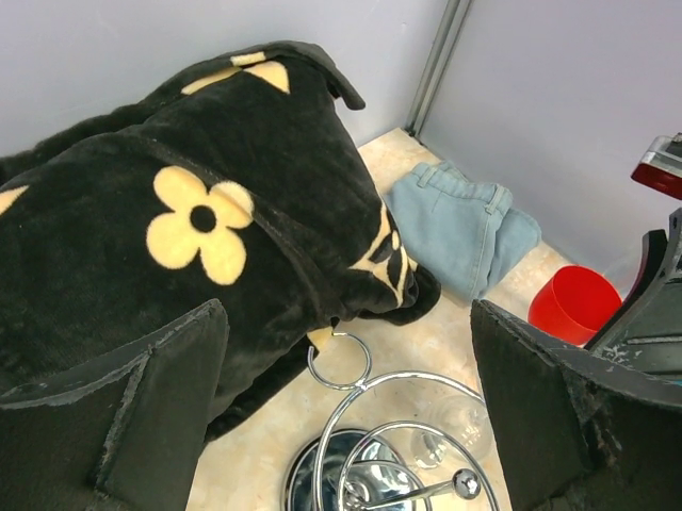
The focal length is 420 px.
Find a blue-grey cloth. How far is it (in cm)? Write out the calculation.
Pixel: (460, 226)
Endpoints: (410, 173), (506, 271)
Span in pixels = sqrt((506 - 410)**2 + (271 - 173)**2) = 137 px
Actual span ~ 22.8 cm
Depth = focal length * actual span / span in pixels = 420 * 22.8 / 137 = 69.9 cm
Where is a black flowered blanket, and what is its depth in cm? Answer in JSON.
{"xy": [224, 186], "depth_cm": 36.5}
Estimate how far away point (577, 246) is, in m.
0.762
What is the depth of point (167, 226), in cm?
34.4
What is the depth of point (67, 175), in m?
0.340
